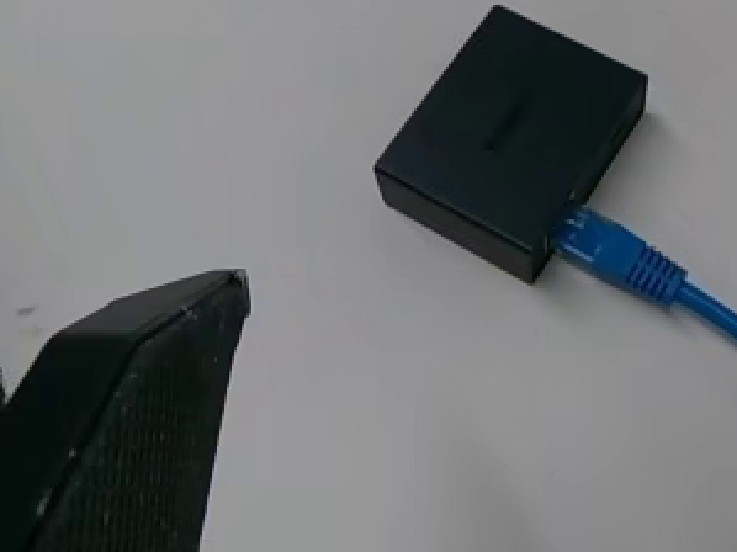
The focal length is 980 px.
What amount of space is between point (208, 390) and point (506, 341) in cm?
13.4

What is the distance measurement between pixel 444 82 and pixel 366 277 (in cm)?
4.9

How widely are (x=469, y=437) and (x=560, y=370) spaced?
2.5 cm

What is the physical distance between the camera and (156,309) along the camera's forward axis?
0.290ft

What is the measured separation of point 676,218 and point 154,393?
0.171m

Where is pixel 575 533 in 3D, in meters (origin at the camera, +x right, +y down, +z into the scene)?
(0.043, 0.053, 0.202)

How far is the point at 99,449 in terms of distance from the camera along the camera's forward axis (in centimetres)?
6.9

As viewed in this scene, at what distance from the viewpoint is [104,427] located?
7.0 centimetres

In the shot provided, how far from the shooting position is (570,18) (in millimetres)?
247

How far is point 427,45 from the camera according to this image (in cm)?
25.1

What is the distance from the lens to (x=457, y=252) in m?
0.229

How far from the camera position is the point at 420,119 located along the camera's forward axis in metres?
0.220

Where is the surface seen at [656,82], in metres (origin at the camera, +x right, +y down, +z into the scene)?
(0.073, -0.049, 0.237)

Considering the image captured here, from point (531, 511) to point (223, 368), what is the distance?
0.406 ft

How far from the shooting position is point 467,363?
22.0 cm

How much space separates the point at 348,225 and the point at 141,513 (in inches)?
6.43

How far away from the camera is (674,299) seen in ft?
0.688

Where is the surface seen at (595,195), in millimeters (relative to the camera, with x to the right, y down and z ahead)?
(54, -19, 227)
